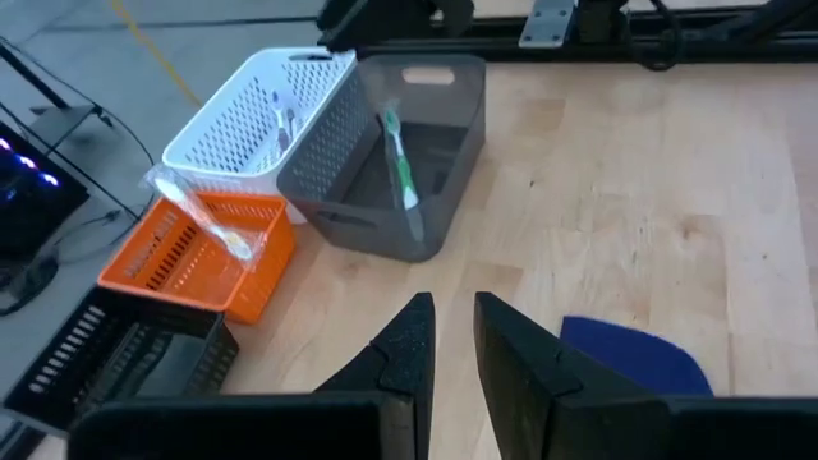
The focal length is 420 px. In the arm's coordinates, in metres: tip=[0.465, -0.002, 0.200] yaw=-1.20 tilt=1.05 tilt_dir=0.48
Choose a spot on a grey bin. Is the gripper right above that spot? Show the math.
Grey bin: pixel (336, 184)
Going straight down, the gripper lands: below the image
Gap right in the image ≈ -0.124 m
Gap up in the image ≈ 0.256 m
Image right, in the arm's axes = (cos(yaw), sin(yaw)) = (cos(-1.20), sin(-1.20)) = (0.362, -0.932)
Image up, in the arm's axes = (-sin(yaw), cos(yaw)) = (0.932, 0.362)
Move = gap right × image right + gap up × image up = -0.124 × (0.362, -0.932) + 0.256 × (0.932, 0.362) = (0.194, 0.208) m
Target = tip + move = (0.465, -0.002) + (0.194, 0.208) = (0.659, 0.206) m
Distance to move = √(0.194² + 0.208²) = 0.284 m
Lined up (within 0.02 m)? 0.284 ≥ 0.02, so no
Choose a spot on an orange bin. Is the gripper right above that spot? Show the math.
Orange bin: pixel (171, 266)
Going straight down, the gripper lands: below the image
Gap right in the image ≈ -0.298 m
Gap up in the image ≈ 0.188 m
Image right, in the arm's axes = (cos(yaw), sin(yaw)) = (cos(-1.20), sin(-1.20)) = (0.362, -0.932)
Image up, in the arm's axes = (-sin(yaw), cos(yaw)) = (0.932, 0.362)
Move = gap right × image right + gap up × image up = -0.298 × (0.362, -0.932) + 0.188 × (0.932, 0.362) = (0.067, 0.346) m
Target = tip + move = (0.465, -0.002) + (0.067, 0.346) = (0.532, 0.344) m
Distance to move = √(0.067² + 0.346²) = 0.352 m
Lined up (within 0.02 m)? 0.352 ≥ 0.02, so no
